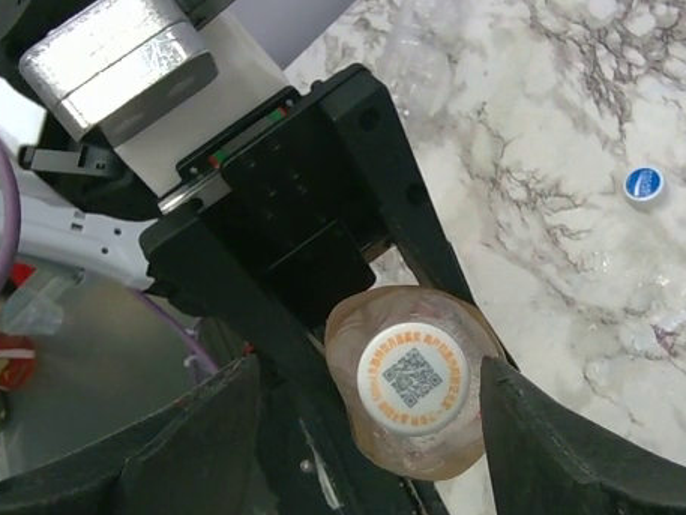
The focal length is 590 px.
Which of the small blue bottle cap at [644, 186] or the white cap at [413, 370] could a straight wire from the camera reach using the shorter length?
Answer: the white cap
Is there more horizontal room between the small blue bottle cap at [644, 186] and the right edge of the photo than between it and the left edge?
Answer: no
After rotating the picture a whole turn, is the white cap at [413, 370] on the right or left of the small blue bottle cap at [644, 186]?
Answer: left
